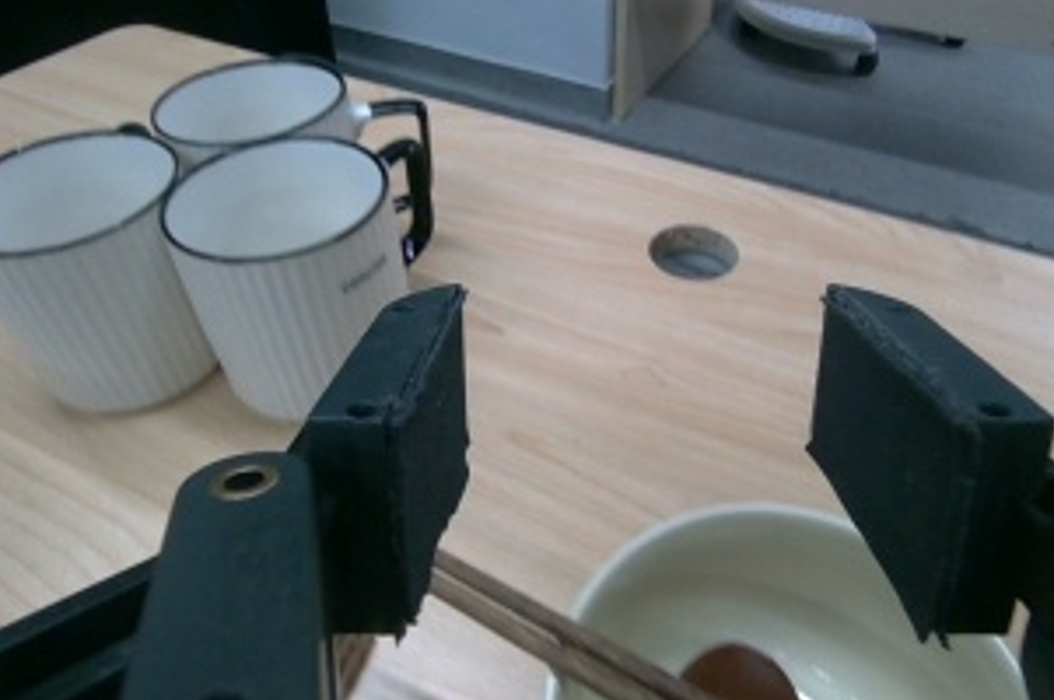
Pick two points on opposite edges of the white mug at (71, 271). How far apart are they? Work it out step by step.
Actual size ≈ 12.0 cm
Opposite edges: (46, 140), (99, 411)
Apparent size = √((99 − 46)² + (411 − 140)²) = 276 px
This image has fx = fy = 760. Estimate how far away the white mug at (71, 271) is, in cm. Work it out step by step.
Depth = focal length × actual size ÷ apparent size = 760 × 12.0 ÷ 276 = 33.0 cm
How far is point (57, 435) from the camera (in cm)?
32.7
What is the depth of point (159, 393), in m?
0.33
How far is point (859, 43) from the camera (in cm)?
184.9
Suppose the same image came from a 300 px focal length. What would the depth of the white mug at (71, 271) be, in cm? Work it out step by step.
Depth = focal length × actual size ÷ apparent size = 300 × 12.0 ÷ 276 = 13.0 cm
